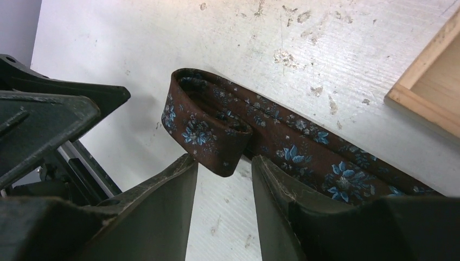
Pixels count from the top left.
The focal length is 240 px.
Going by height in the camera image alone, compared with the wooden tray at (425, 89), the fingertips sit lower.
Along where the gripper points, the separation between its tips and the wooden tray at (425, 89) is 2.2 cm.
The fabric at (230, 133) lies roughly 2.0 cm from the fingertips.
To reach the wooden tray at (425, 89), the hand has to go right.
